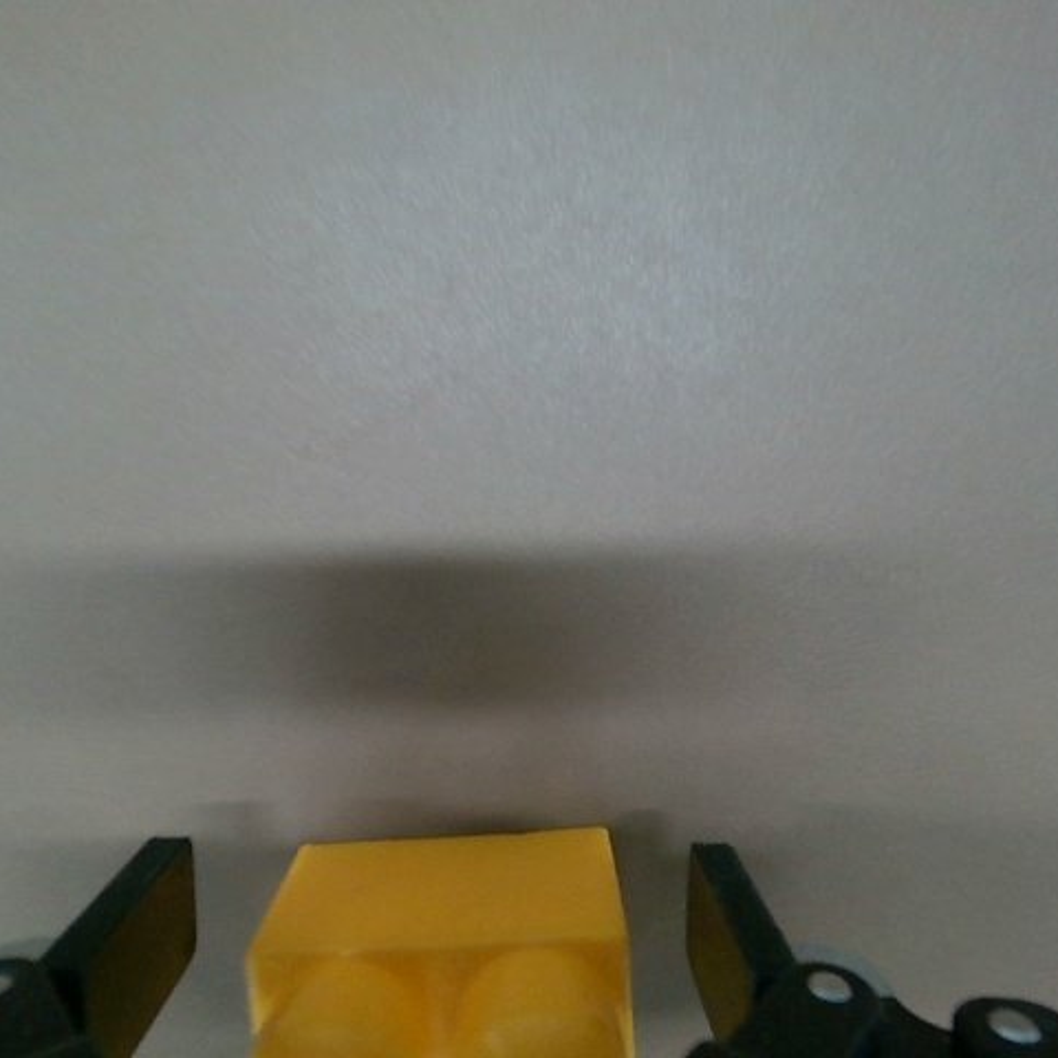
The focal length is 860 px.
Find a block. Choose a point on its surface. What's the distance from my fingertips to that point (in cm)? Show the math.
Where the fingertips would meet: at (444, 861), depth ≈ 16.4 cm
Block: at (430, 946), depth ≈ 13.1 cm
Ahead = object depth - fingertip depth = 13.1 - 16.4 = -3.3 cm
Right of the fingertips ≈ 0.0 cm
Down from the fingertips ≈ 0.1 cm
Straight-line distance = √(ahead² + right² + down²) = √((-3.3)² + 0.0² + 0.1²) = 3.3 cm
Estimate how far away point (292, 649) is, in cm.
16.6
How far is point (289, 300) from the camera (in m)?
0.159
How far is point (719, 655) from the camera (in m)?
0.165
